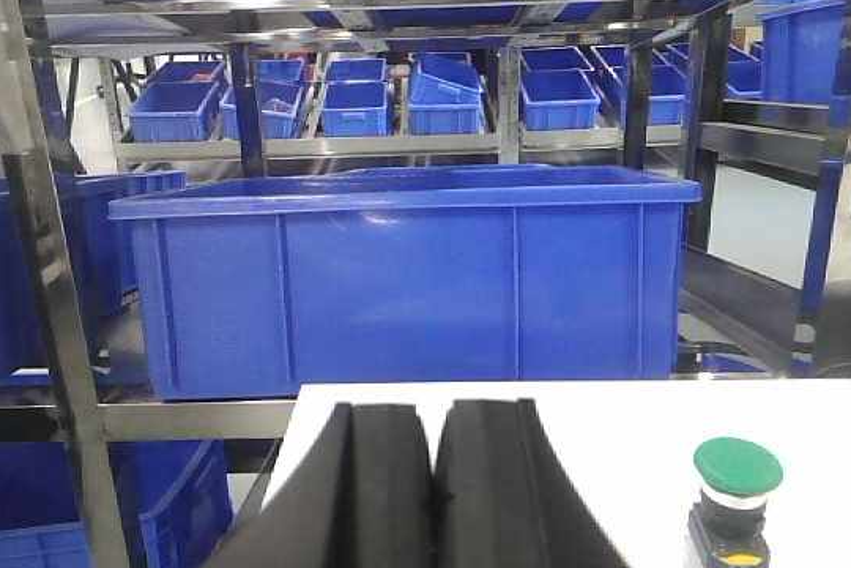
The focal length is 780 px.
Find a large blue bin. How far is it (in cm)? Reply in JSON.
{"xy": [405, 283], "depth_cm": 61.8}
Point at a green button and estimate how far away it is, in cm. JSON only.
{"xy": [733, 521], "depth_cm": 35.2}
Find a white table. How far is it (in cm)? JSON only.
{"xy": [829, 434], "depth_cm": 48.4}
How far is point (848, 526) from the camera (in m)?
0.404
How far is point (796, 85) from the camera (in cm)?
114.6
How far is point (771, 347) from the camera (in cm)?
78.7
